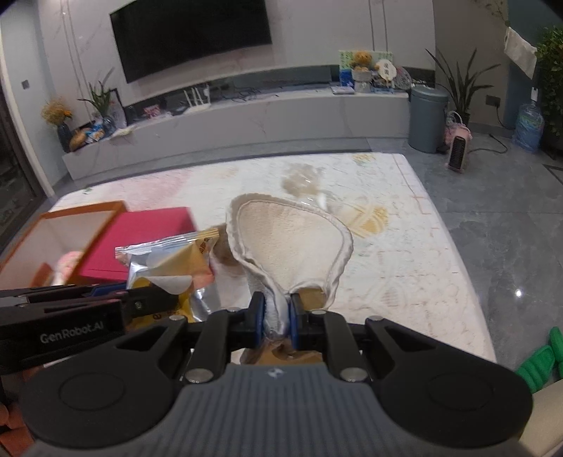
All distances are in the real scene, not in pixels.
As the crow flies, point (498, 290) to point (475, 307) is 0.6 metres.
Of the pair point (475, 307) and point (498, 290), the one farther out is point (498, 290).
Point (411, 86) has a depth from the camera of 1.4 metres.
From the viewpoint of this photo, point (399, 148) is 1.5 metres away.
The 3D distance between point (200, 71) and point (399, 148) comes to 1.5 metres.
